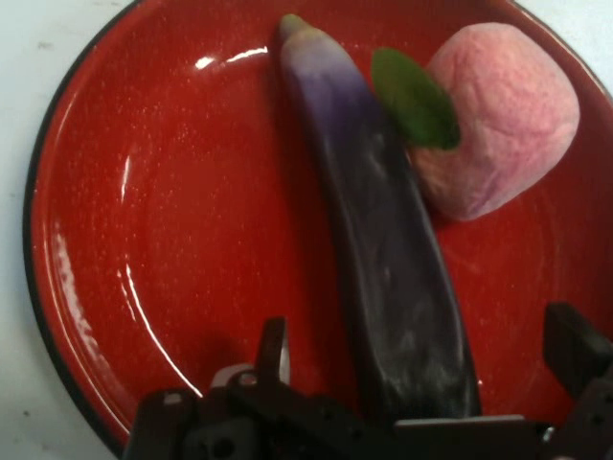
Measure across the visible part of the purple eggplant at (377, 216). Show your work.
Actual size ≈ 3.6 cm
Opposite edges: (332, 227), (424, 205)
Apparent size = sqrt((424 - 332)^2 + (227 - 205)^2) = 95 px
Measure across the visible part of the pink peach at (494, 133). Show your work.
Actual size ≈ 6.1 cm
Opposite edges: (427, 66), (540, 179)
Apparent size = sqrt((540 - 427)^2 + (179 - 66)^2) = 160 px
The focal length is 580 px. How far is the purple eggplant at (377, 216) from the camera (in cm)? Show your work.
Distance = focal length * actual size / apparent size = 580 * 3.6 / 95 = 22.0 cm
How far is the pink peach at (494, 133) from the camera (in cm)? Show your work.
Distance = focal length * actual size / apparent size = 580 * 6.1 / 160 = 22.1 cm
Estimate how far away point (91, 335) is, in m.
0.20
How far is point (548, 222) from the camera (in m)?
0.26
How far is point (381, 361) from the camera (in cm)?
20.1
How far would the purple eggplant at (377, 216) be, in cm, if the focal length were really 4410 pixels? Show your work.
Distance = focal length * actual size / apparent size = 4410 * 3.6 / 95 = 167.1 cm
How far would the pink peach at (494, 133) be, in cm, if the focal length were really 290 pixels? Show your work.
Distance = focal length * actual size / apparent size = 290 * 6.1 / 160 = 11.1 cm
